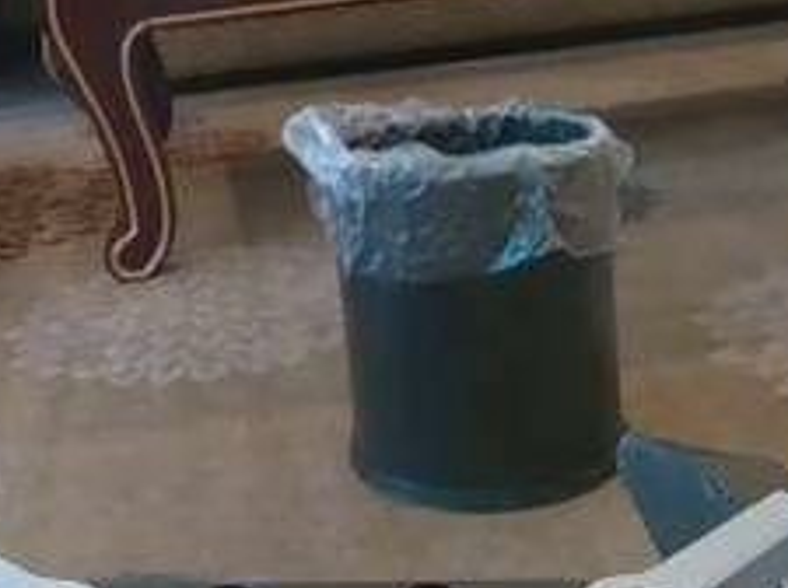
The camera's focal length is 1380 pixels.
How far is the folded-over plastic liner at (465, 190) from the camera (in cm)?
103.2
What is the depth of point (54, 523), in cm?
110.6
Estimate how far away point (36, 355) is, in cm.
148.6
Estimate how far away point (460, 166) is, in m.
0.996
